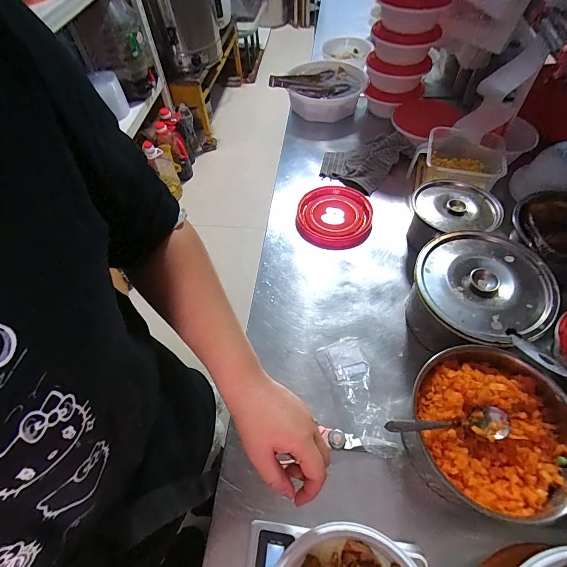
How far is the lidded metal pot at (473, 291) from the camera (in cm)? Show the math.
Edges: (405, 302), (560, 302)
Real size across the line of sight ≈ 25.3 cm
Size in pixels = 560 - 405 = 155 px
Focal length ≈ 330 px
Depth = focal length × real size / size in pixels = 330 × 25.3 / 155 = 53.9 cm
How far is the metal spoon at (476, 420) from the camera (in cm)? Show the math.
Edges: (388, 421), (510, 430)
Real size across the line of sight ≈ 14.8 cm
Size in pixels = √((510 - 388)² + (430 - 421)²) = 122 px
Depth = focal length × real size / size in pixels = 330 × 14.8 / 122 = 40.0 cm
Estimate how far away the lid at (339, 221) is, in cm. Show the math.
Edges: (295, 217), (372, 217)
Real size across the line of sight ≈ 16.3 cm
Size in pixels = 372 - 295 = 77 px
Depth = focal length × real size / size in pixels = 330 × 16.3 / 77 = 69.9 cm
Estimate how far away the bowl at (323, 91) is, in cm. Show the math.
Edges: (268, 83), (367, 83)
Real size across the line of sight ≈ 28.8 cm
Size in pixels = 367 - 268 = 99 px
Depth = focal length × real size / size in pixels = 330 × 28.8 / 99 = 96.0 cm
